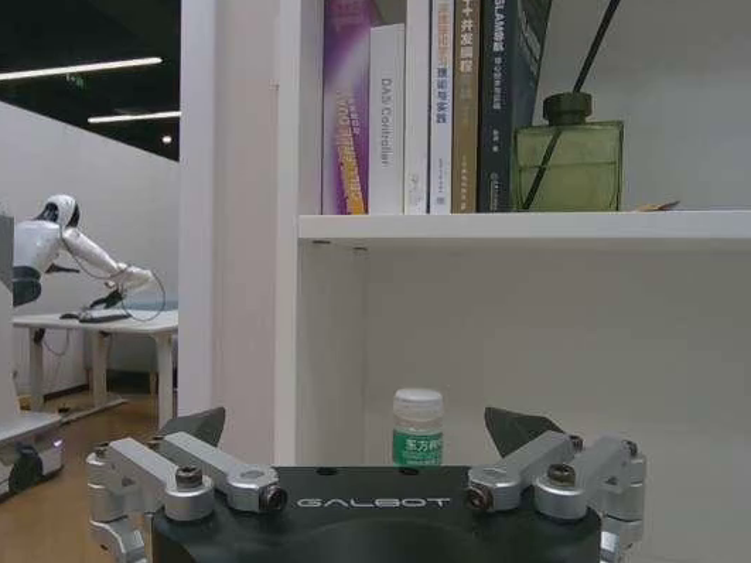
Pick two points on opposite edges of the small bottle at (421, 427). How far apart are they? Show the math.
Real size ≈ 3.7 cm
Edges: (395, 427), (441, 427)
Size in pixels = 441 - 395 = 46 px
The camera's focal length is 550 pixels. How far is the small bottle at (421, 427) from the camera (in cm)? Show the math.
Distance = focal length * real size / size in pixels = 550 * 3.7 / 46 = 44.2 cm
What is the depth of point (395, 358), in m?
0.655
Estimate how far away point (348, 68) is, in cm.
47.9
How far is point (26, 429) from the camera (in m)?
2.474
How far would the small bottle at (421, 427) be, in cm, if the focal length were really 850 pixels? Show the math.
Distance = focal length * real size / size in pixels = 850 * 3.7 / 46 = 68.4 cm
